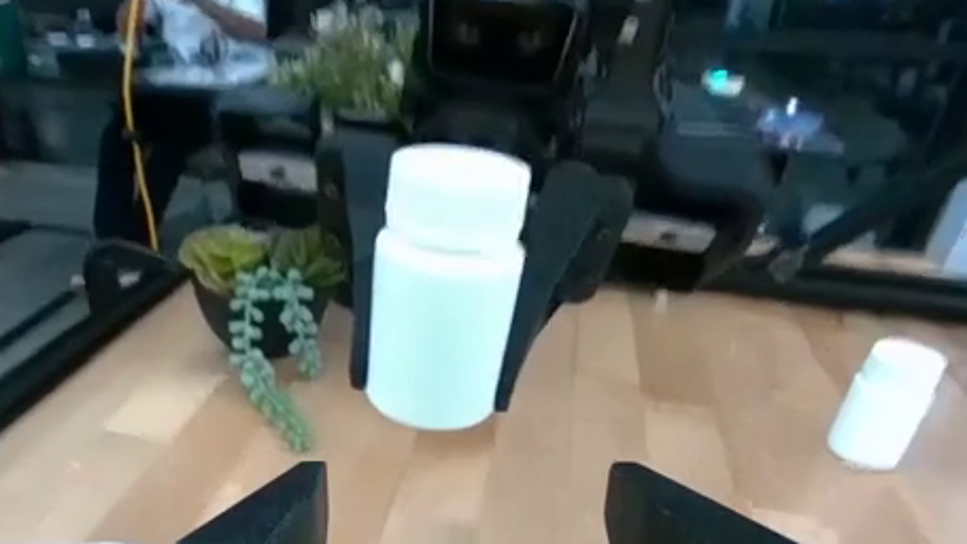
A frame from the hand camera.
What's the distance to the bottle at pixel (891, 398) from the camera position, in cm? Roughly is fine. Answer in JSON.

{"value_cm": 40}

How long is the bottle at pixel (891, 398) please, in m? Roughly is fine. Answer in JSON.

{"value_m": 0.08}

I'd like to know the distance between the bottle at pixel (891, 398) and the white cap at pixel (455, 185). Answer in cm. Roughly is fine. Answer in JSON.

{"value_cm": 36}

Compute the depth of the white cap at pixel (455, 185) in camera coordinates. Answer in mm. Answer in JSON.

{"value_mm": 167}

